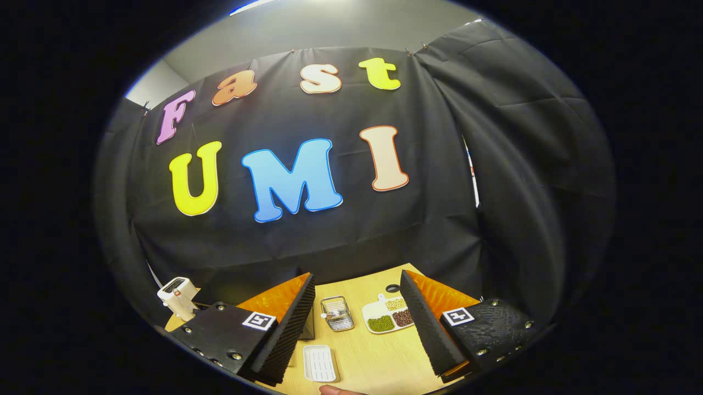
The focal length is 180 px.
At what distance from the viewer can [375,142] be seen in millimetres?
611

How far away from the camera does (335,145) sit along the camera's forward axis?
0.583m

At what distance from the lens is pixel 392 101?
0.617 meters

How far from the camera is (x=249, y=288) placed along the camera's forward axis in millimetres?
532

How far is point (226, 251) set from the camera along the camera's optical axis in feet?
1.679

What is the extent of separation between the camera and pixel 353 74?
1.901 feet

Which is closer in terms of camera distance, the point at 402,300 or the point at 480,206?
the point at 402,300

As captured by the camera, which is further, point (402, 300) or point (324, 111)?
point (324, 111)

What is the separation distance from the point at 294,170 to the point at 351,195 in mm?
220

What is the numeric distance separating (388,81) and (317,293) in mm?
1043

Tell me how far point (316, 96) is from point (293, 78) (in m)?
0.163

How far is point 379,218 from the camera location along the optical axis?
24.86 inches

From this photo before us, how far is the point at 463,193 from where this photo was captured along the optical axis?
653 mm

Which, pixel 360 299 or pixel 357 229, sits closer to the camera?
pixel 360 299

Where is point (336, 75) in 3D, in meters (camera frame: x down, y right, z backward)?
(-0.617, -0.068, -0.566)

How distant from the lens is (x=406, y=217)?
2.150 ft

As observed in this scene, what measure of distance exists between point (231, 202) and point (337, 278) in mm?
509

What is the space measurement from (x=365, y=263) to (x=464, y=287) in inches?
20.98

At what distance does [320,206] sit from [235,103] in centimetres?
60.2

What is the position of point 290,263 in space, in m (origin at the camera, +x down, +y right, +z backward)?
(0.254, -0.225, -0.573)

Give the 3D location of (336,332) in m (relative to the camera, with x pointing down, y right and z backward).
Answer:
(0.405, -0.045, -0.350)
